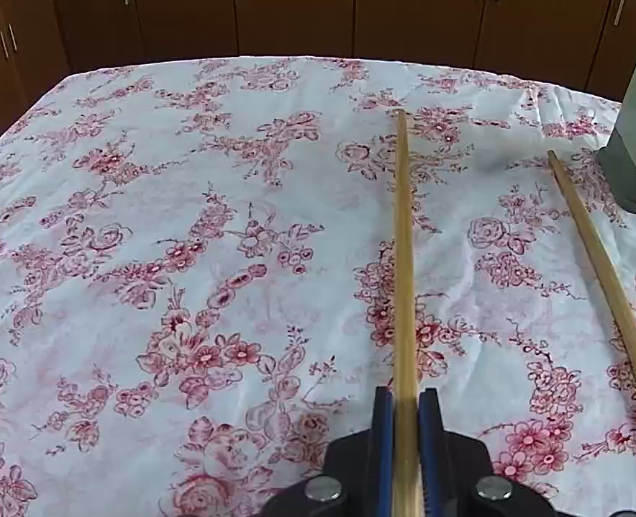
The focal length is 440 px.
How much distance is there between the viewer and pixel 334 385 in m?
0.132

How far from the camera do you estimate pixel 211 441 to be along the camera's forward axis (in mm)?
121

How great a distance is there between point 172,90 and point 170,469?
25.6cm

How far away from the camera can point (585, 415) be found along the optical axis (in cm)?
11.5

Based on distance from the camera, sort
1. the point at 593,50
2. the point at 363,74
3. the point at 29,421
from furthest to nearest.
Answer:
the point at 593,50
the point at 363,74
the point at 29,421

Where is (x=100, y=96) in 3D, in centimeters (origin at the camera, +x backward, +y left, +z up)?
(-29.9, 17.3, 12.6)

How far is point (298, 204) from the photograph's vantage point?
0.626 feet

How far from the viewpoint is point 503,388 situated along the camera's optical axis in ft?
0.413

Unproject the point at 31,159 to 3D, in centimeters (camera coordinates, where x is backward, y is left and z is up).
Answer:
(-24.7, 19.6, 6.9)

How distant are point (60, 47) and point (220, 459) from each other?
1.831m

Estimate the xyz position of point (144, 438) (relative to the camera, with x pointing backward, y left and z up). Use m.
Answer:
(-0.122, 0.056, -0.053)

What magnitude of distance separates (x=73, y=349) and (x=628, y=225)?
24.8cm

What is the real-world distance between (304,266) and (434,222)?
2.26 inches

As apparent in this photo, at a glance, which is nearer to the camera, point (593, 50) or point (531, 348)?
point (531, 348)

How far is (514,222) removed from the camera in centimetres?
17.8

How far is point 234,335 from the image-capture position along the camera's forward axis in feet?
0.482

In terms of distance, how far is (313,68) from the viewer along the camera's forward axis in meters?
0.295

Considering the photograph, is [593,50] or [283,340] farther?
[593,50]

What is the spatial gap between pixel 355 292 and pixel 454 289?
3.6cm

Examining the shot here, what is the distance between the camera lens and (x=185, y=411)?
0.128 metres

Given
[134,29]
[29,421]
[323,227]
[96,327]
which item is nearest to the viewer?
[29,421]

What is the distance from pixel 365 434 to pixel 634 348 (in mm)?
107

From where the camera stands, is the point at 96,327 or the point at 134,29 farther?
the point at 134,29
